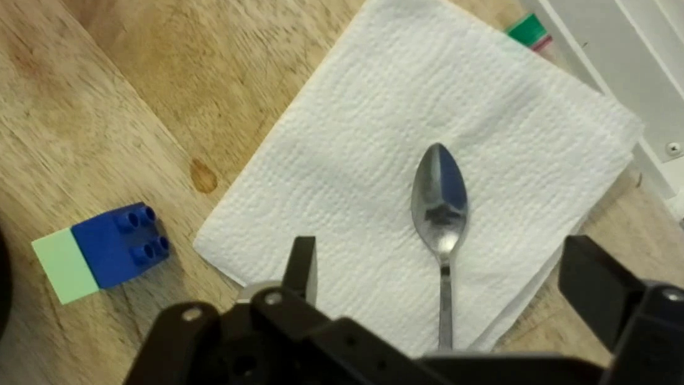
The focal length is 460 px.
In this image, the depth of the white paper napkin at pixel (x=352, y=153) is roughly 8.6 inches.
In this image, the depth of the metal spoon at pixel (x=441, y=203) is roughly 8.1 inches.
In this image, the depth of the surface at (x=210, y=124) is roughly 8.9 inches.
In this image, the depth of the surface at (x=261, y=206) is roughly 8.9 inches.
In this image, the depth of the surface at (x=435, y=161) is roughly 8.1 inches.
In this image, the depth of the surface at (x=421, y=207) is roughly 8.3 inches.
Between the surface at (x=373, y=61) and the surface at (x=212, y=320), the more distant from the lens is the surface at (x=373, y=61).
